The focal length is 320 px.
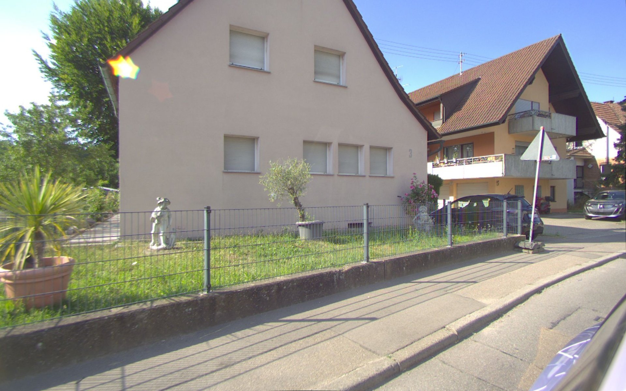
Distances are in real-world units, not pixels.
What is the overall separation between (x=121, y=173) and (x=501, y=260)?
9144mm

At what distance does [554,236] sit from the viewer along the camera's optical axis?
1139cm

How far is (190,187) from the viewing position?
8284 millimetres

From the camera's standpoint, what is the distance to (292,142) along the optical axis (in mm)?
9529

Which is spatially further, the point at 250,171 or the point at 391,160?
the point at 391,160

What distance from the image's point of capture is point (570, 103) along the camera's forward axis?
22.8m

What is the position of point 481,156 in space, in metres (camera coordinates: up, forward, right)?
(1.99, 19.15, 10.23)

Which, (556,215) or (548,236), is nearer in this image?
(548,236)

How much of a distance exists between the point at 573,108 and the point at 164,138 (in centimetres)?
2713

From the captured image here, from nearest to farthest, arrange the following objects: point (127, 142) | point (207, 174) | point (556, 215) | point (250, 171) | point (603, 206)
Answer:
point (127, 142)
point (207, 174)
point (250, 171)
point (603, 206)
point (556, 215)

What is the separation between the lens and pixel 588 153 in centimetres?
2913

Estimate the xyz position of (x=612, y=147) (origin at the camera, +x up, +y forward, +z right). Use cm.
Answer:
(377, 2859, 2678)

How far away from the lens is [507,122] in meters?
20.3

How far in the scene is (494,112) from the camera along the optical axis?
18.4m

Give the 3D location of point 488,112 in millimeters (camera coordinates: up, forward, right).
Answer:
(4419, 18809, 10469)

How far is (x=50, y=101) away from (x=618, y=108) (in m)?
44.0

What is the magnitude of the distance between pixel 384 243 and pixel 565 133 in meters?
20.9

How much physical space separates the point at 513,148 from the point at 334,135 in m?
16.0

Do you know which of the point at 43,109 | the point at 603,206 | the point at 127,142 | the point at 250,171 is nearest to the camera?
the point at 127,142

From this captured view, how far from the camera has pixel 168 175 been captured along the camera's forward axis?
26.4 feet

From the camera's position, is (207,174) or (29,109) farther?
(29,109)

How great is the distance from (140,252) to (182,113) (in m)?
3.58

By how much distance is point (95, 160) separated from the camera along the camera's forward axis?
38.4 feet
